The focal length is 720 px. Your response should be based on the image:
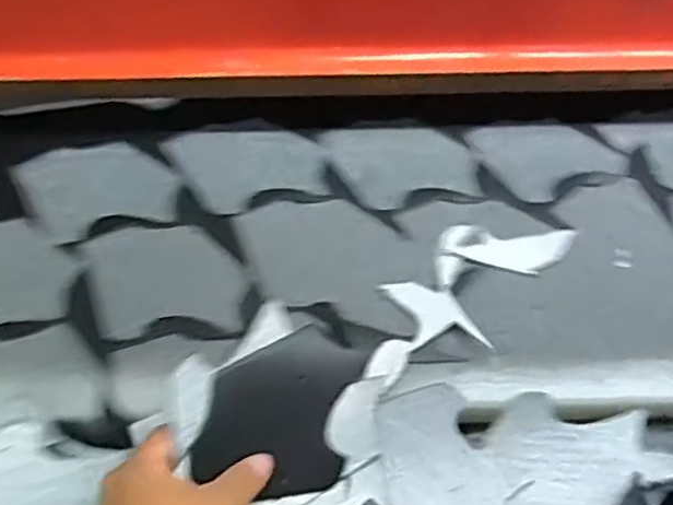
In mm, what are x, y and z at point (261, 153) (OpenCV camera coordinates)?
(-60, -85, 634)

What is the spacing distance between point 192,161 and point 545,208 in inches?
11.77

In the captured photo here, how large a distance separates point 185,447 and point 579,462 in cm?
25.6

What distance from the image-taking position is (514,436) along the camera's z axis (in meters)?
0.490

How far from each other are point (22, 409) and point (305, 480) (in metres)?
0.198

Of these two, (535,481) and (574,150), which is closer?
(535,481)

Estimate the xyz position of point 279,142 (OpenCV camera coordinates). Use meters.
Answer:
(-0.046, -0.095, 0.638)

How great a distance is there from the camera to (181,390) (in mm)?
455

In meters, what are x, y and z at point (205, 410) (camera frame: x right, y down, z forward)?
(-0.076, 0.096, 0.462)

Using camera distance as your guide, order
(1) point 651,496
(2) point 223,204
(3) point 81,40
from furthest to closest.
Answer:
(3) point 81,40 > (2) point 223,204 > (1) point 651,496

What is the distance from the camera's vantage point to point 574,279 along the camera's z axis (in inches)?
20.87

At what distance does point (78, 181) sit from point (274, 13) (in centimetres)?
24.2

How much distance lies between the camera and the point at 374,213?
23.37 inches

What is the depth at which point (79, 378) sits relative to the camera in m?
0.535

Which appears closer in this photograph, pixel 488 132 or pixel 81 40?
pixel 488 132

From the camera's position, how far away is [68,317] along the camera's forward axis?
56.4cm

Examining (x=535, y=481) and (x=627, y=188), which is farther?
(x=627, y=188)

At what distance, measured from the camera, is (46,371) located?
0.541 meters

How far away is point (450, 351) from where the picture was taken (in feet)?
1.678

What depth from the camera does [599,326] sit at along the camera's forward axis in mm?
508

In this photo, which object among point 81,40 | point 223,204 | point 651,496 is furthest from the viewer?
point 81,40

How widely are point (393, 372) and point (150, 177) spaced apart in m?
0.274

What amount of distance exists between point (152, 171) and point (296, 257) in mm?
157
